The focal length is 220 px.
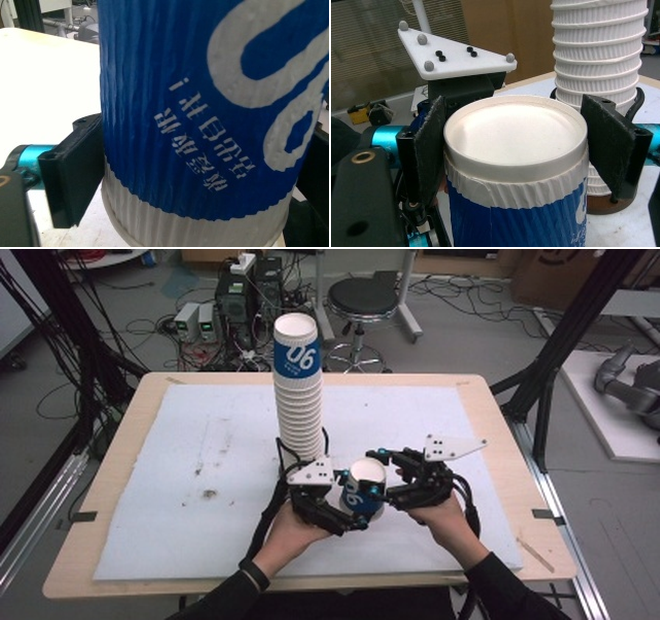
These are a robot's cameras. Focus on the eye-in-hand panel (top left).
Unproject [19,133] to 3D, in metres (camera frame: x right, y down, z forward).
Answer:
(-0.159, 0.011, 0.251)

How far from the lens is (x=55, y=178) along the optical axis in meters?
0.065

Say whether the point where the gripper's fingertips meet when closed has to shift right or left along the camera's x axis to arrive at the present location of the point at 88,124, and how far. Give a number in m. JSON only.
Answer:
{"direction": "left", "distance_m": 0.042}

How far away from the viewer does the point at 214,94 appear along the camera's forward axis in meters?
0.046

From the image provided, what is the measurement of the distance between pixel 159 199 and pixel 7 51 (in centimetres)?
48.3

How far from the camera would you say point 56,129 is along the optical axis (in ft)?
0.862

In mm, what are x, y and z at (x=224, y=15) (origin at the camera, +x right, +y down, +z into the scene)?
(11, -20, 40)

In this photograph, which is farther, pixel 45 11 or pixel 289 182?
pixel 45 11

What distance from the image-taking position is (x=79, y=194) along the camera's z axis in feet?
0.242

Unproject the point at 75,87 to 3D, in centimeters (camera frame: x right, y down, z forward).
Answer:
(-13.5, -5.5, 34.3)

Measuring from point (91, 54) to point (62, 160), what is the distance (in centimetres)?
42.9

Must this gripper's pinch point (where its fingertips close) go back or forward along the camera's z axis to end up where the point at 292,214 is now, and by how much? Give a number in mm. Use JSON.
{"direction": "forward", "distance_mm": 186}

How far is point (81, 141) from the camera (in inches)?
2.92

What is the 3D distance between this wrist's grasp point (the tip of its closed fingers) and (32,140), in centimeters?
20.4

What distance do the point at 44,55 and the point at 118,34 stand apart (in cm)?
43.8

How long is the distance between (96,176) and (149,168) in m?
0.033

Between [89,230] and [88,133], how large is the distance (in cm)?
12.9

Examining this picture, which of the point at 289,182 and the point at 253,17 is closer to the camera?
the point at 253,17

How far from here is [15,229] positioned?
4.6 centimetres

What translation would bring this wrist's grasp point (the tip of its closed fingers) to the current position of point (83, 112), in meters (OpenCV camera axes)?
(-0.118, -0.021, 0.180)

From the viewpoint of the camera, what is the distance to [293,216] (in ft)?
0.974

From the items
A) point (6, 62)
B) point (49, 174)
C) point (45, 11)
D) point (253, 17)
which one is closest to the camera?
point (253, 17)

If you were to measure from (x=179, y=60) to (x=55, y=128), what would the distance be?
0.256m

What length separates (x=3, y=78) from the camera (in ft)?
1.107

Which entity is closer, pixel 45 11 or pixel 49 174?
pixel 49 174

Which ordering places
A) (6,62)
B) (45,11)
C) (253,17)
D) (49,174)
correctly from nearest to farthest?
(253,17) → (49,174) → (6,62) → (45,11)

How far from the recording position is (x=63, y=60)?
416mm
